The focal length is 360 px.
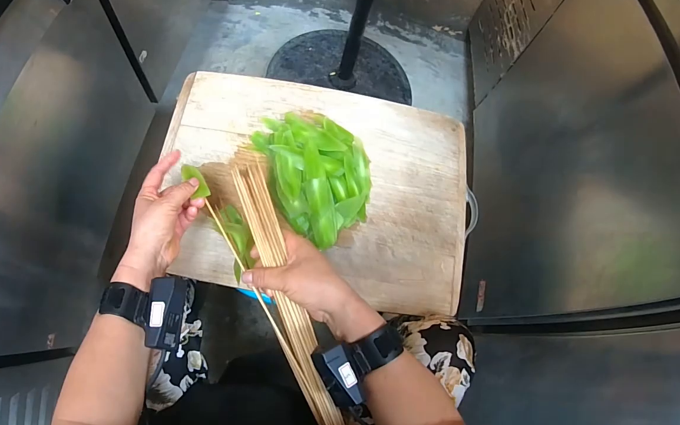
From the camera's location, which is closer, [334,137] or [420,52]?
[334,137]

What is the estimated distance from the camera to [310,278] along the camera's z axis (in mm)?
354

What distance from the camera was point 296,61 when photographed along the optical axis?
98.6 cm

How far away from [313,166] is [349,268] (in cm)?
15.2

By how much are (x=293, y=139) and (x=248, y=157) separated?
0.075m

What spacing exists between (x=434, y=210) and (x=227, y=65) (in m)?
0.775

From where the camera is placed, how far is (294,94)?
1.887 ft

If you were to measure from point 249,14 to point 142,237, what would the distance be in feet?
3.331

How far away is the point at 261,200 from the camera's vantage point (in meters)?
0.398

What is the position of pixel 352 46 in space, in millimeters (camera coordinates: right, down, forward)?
(45, -414, 845)

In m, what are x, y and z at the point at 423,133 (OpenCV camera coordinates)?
(0.145, -0.132, 0.597)

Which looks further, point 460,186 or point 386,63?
point 386,63

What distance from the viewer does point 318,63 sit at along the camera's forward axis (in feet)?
3.267

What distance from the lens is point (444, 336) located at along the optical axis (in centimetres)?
40.5

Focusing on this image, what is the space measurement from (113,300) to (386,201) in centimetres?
39.9

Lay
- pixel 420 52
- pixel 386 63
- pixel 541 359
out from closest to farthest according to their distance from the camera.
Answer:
pixel 541 359, pixel 386 63, pixel 420 52

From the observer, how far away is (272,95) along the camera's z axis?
56.8 cm

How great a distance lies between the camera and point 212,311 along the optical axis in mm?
785

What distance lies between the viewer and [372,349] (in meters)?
0.341

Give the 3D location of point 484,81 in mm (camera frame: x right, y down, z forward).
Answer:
(435, -375, 956)

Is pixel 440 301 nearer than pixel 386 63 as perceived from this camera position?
Yes

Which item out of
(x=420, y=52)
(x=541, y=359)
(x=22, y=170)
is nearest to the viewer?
(x=22, y=170)

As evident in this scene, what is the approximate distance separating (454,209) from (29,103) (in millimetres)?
638
